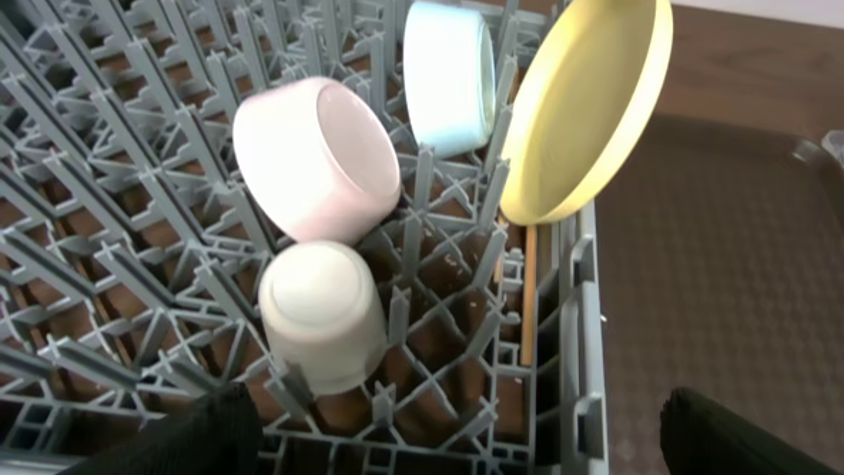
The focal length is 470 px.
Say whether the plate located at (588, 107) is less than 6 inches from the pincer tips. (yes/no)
No
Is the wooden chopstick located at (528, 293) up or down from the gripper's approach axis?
Down
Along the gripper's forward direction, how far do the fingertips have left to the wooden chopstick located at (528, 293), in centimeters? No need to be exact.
Around 22 centimeters
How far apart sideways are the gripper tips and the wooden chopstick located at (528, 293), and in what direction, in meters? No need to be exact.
0.05 meters right
